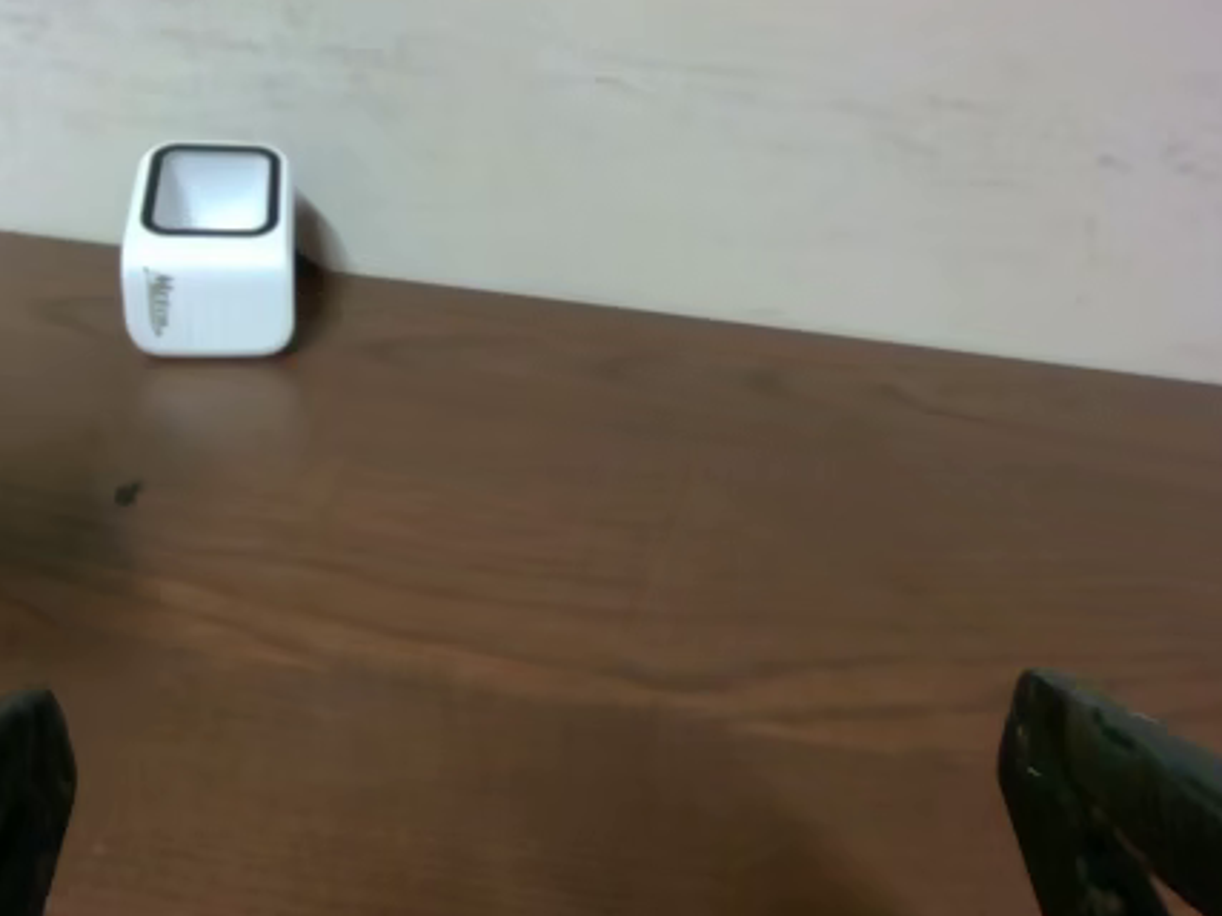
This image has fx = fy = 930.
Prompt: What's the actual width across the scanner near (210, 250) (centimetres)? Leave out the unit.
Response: 8.8

